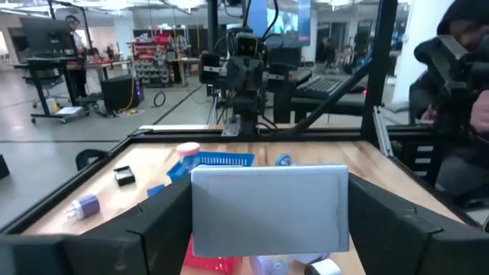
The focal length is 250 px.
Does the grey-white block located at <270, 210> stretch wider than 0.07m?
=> No.
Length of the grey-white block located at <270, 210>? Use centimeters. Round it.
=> About 6cm.
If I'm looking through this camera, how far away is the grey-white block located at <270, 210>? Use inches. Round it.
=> About 4in.
